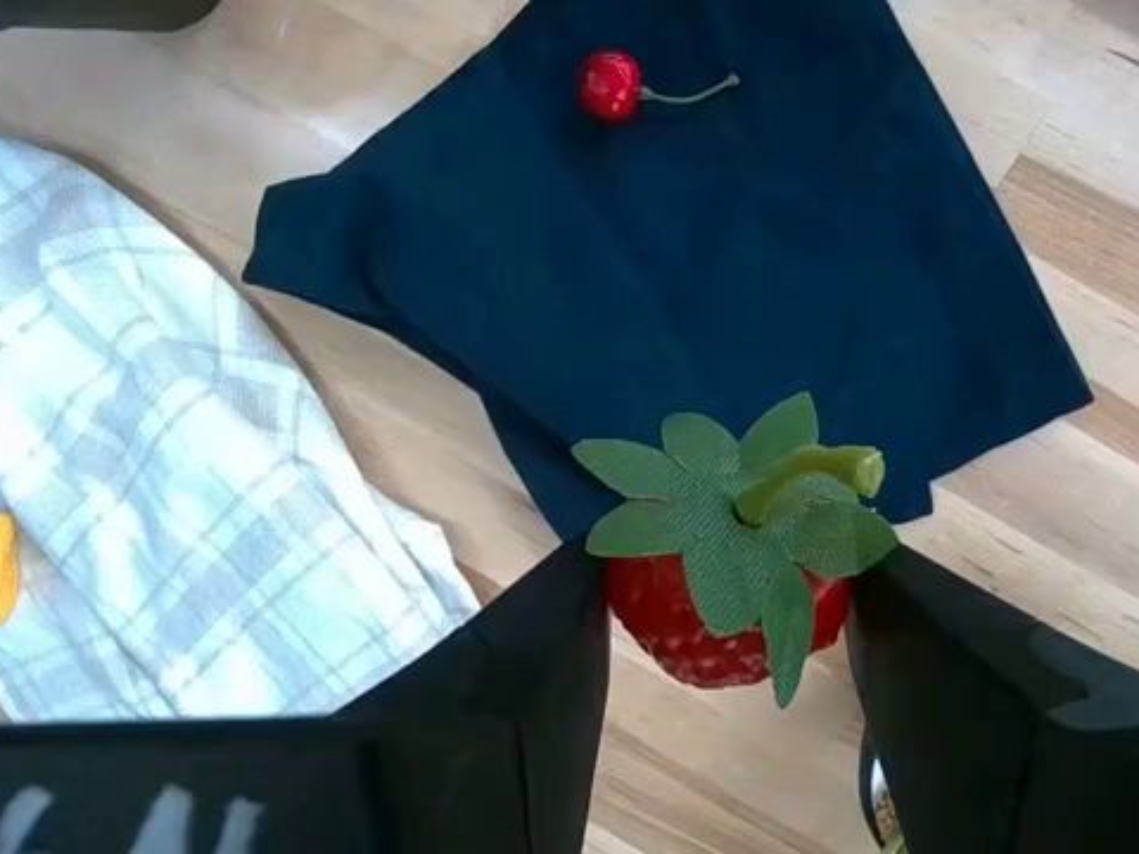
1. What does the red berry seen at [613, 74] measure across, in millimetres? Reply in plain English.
The breadth of the red berry seen at [613, 74] is about 21 mm.
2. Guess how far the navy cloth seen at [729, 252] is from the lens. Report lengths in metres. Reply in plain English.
The z-distance from the camera to the navy cloth seen at [729, 252] is 0.28 m.
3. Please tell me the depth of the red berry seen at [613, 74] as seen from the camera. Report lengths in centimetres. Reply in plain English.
Seen from the camera, the red berry seen at [613, 74] lies at a depth of 26 cm.
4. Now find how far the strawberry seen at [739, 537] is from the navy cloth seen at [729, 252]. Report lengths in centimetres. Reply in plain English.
The estimated distance from the strawberry seen at [739, 537] to the navy cloth seen at [729, 252] is 20 cm.
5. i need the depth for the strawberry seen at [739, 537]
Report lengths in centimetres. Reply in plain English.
The camera sees the strawberry seen at [739, 537] at a depth of 9 cm.
